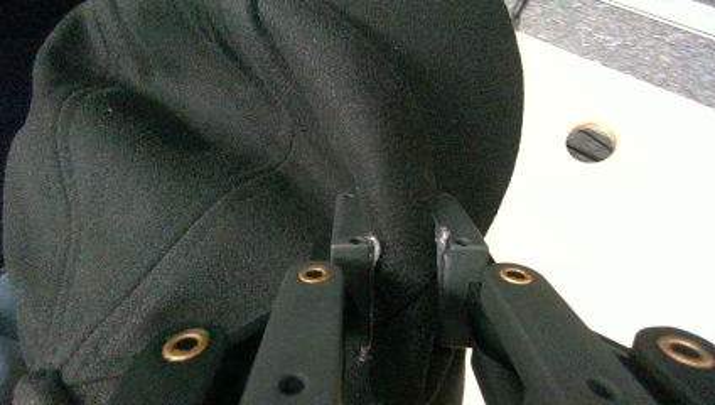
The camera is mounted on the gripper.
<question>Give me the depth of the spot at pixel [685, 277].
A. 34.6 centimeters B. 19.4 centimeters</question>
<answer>A.</answer>
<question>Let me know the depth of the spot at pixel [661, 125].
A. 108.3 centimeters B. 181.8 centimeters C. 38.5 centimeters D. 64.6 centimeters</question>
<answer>C.</answer>
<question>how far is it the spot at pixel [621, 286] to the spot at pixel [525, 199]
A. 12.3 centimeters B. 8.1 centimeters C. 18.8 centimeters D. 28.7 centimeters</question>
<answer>A.</answer>
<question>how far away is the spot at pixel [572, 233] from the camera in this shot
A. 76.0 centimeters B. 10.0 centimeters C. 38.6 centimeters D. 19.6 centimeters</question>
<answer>C.</answer>
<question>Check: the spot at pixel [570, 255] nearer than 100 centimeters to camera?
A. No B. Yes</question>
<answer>B.</answer>
